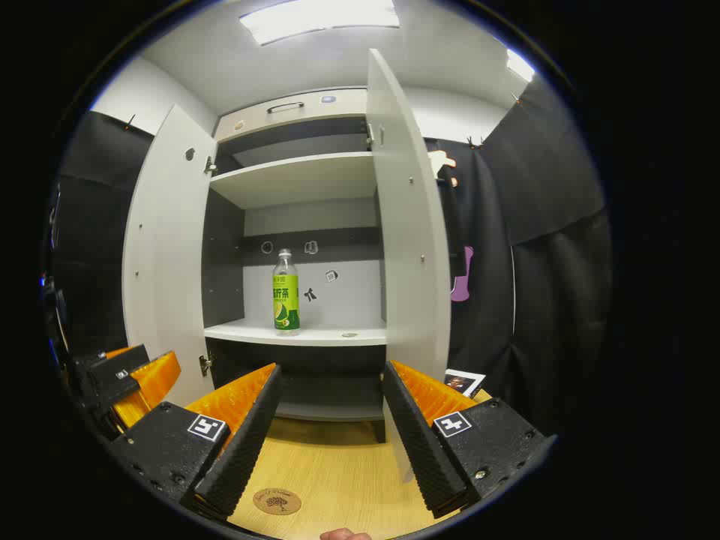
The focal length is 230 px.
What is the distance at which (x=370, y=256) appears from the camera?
0.744 metres

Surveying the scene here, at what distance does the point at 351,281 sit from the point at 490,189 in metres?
0.967

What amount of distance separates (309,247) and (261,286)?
0.781 ft

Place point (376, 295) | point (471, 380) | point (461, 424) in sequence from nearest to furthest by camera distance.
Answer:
point (461, 424) → point (471, 380) → point (376, 295)

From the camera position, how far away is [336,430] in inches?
16.93

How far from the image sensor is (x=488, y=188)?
0.978m

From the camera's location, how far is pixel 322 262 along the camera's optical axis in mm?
752

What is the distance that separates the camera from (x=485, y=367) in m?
0.931

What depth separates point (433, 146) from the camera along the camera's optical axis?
100.6 centimetres

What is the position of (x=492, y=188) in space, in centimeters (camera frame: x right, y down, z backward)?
(74.6, -51.5, -97.6)

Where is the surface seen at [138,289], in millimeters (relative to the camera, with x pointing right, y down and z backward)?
(-410, 30, -262)

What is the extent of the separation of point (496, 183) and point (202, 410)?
140.6 cm

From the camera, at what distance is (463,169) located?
3.256ft

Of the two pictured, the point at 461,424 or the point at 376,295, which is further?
the point at 376,295

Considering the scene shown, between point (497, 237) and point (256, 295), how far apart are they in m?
1.142

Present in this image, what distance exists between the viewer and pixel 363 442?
1.233 ft

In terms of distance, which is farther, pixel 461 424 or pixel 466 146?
pixel 466 146

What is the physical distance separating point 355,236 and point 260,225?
353 millimetres

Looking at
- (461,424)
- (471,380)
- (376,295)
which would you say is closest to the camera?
(461,424)

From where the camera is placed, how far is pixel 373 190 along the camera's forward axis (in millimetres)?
682

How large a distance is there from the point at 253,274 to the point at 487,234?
1.077 m

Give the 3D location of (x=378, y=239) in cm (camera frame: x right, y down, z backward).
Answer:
(6.2, -11.4, -74.5)
